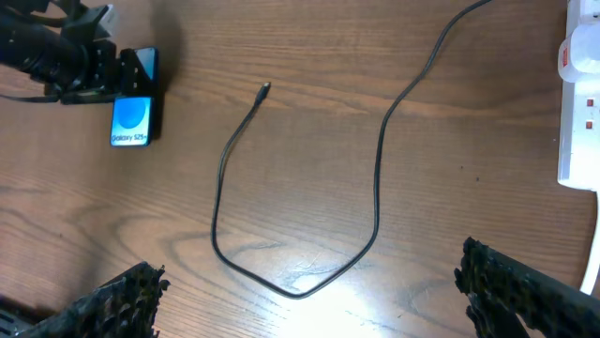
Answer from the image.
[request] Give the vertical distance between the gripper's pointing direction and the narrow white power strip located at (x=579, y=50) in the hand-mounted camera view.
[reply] 5.4 centimetres up
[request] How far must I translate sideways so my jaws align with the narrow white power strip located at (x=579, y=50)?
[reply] 25.6 centimetres to the right
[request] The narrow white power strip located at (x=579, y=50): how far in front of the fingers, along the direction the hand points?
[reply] About 22.5 centimetres
